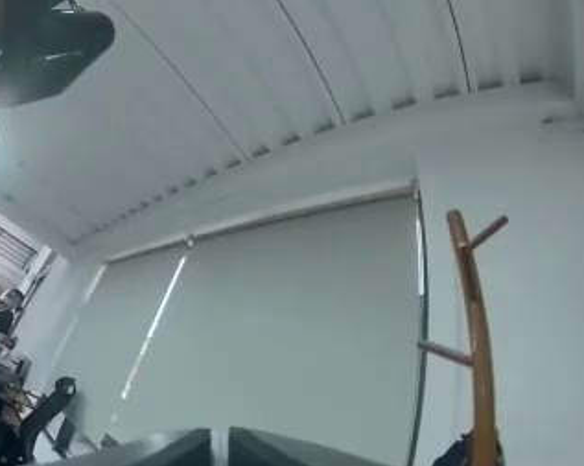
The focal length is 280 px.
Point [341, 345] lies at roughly 1.14m from the camera.
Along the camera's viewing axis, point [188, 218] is 2.20m out.
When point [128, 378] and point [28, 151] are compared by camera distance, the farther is point [28, 151].
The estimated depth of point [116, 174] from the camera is 2.27m.
